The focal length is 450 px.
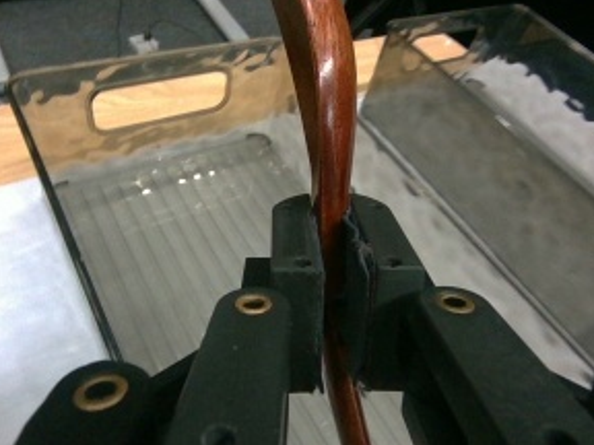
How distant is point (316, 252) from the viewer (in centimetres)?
8.3

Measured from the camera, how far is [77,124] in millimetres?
234

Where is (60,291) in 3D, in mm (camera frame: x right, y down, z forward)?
(-118, 35, 221)

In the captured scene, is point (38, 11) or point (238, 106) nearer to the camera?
point (238, 106)

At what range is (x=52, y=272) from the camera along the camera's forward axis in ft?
0.740

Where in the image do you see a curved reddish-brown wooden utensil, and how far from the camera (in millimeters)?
[324,95], 92 millimeters

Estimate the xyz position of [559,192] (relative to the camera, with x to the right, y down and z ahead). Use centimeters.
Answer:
(14.4, -1.6, 24.9)

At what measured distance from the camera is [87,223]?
244mm

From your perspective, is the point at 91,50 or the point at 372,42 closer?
the point at 372,42

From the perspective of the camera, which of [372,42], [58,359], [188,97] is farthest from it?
[372,42]

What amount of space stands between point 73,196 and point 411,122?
0.229 m

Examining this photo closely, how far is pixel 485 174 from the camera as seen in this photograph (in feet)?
0.934

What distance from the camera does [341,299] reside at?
0.095 meters

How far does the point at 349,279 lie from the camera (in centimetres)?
9.0

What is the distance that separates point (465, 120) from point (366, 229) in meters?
0.228

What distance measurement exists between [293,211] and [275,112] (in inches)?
8.38

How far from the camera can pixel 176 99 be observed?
344mm

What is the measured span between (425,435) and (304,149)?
0.235 meters
